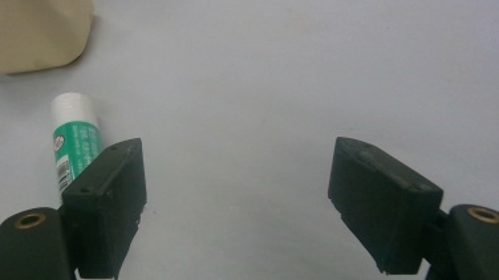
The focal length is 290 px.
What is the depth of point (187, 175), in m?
0.16
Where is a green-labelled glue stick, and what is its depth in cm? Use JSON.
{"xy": [74, 153], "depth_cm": 14.7}
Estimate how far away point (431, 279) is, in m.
0.07
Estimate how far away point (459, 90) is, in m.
0.17
